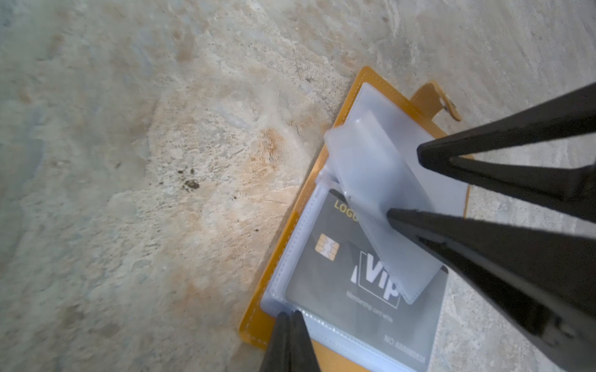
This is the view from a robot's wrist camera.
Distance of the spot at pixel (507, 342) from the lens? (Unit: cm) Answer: Seen from the camera, the spot at pixel (507, 342) lies at a depth of 14.6 cm.
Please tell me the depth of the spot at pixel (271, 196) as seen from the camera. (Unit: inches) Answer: Relative to the camera, the spot at pixel (271, 196) sits at a depth of 4.3 in.
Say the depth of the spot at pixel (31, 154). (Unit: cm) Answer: The spot at pixel (31, 154) lies at roughly 8.0 cm from the camera.
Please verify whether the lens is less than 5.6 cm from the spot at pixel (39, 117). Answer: no
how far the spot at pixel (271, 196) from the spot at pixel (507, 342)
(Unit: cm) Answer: Measured point to point, the spot at pixel (271, 196) and the spot at pixel (507, 342) are 18.3 cm apart.
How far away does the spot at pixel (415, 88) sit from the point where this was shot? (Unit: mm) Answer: The spot at pixel (415, 88) appears at a camera distance of 168 mm.
